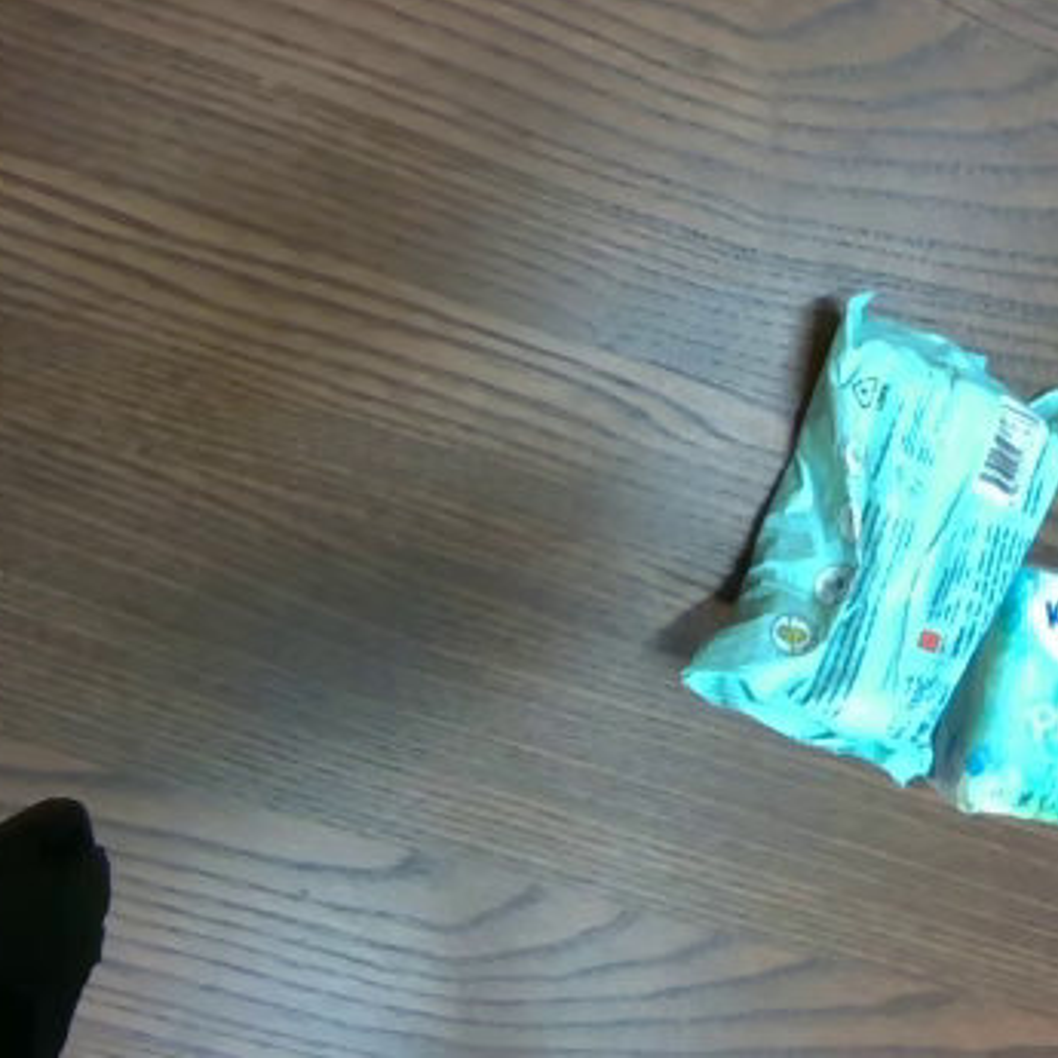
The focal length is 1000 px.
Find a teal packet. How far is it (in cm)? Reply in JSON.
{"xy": [915, 492], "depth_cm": 27.4}
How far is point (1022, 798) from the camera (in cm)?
28.7
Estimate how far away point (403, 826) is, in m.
0.305
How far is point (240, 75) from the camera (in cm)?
27.1
